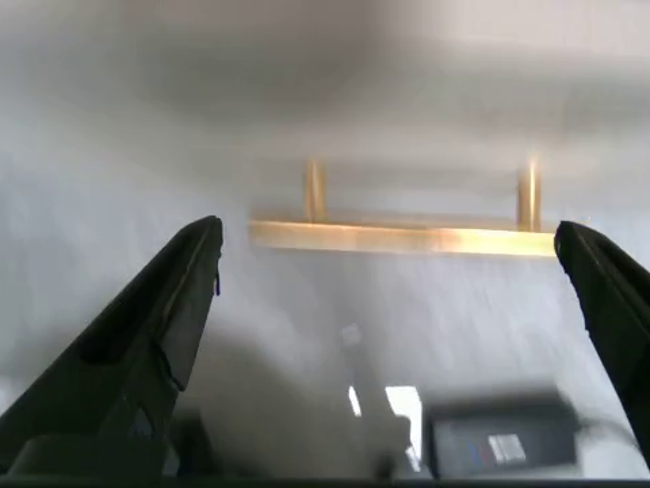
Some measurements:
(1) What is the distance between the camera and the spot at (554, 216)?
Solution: 275 mm.
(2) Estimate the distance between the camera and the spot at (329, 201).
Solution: 277 mm.
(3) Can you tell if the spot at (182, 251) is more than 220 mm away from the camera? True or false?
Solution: False.
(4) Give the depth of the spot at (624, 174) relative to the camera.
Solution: 267 mm.
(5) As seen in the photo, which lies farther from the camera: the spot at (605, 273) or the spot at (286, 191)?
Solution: The spot at (286, 191).
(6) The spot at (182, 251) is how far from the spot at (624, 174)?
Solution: 280 mm.
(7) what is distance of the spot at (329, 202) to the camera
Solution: 278 mm.
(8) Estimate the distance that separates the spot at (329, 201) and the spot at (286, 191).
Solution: 27 mm.
